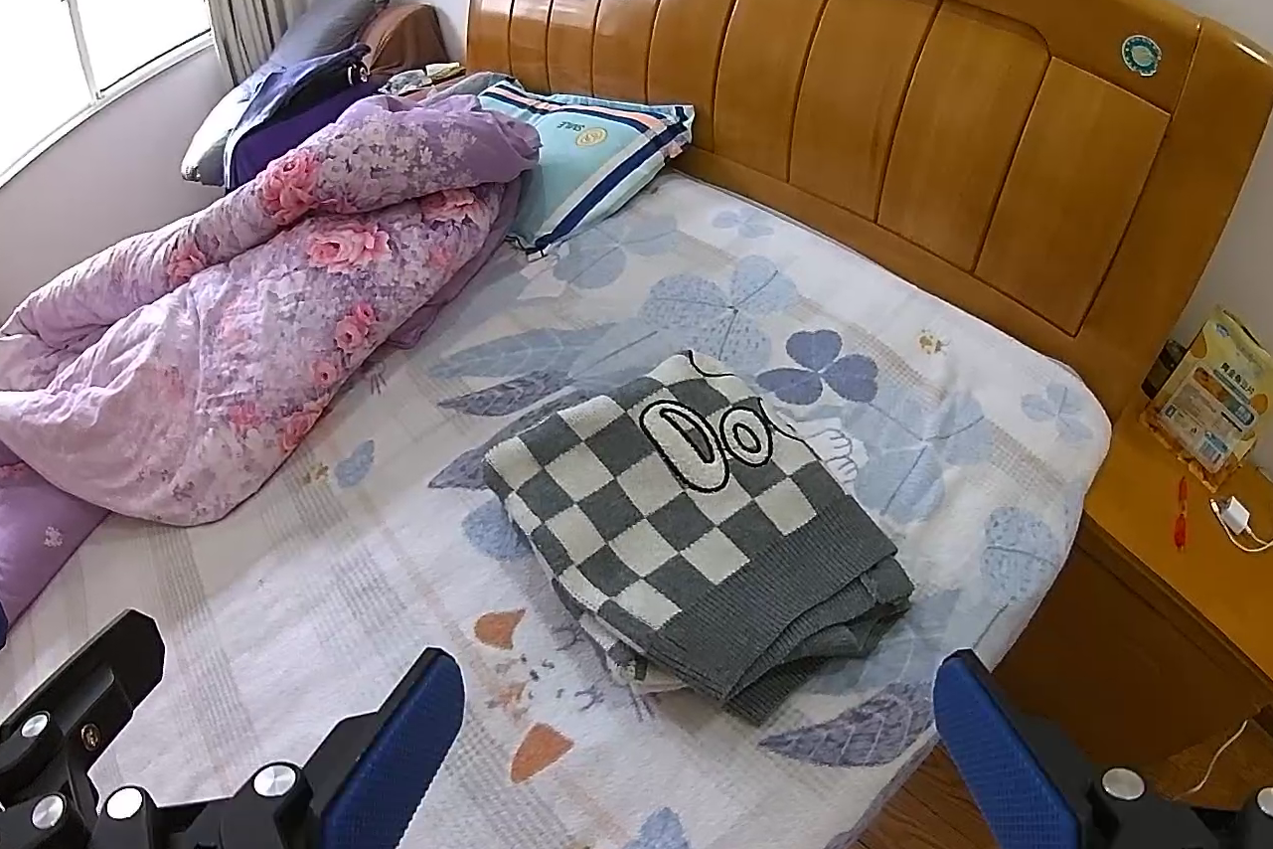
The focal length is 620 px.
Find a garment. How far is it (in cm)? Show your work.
Position in the image: (697, 537)
Edges: (612, 392), (798, 683)
Apparent size = sqrt((798 - 612)^2 + (683 - 392)^2) = 345 px
Real size: about 33.3 cm
Distance = focal length * real size / apparent size = 620 * 33.3 / 345 = 59.8 cm
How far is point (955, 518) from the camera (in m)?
0.641
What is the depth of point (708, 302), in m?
0.851
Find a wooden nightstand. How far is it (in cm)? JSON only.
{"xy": [1150, 649], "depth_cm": 66.9}
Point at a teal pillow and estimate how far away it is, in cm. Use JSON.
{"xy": [603, 151], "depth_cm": 95.9}
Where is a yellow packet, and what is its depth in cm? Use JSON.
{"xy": [1210, 412], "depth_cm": 62.2}
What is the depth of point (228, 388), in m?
0.634
